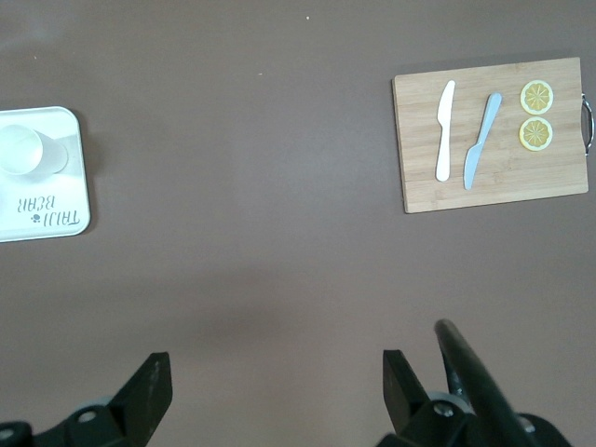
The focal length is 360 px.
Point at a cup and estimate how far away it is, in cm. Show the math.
Position in the image: (23, 150)
Edge pixels: (33, 129), (33, 173)
Size in pixels = 173 − 129 = 44 px
True size ≈ 6.8 cm
Distance from the camera = focal length × true size / size in pixels = 360 × 6.8 / 44 = 55.6 cm
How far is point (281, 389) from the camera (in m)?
0.65
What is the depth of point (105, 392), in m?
0.64
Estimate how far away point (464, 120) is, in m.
0.62
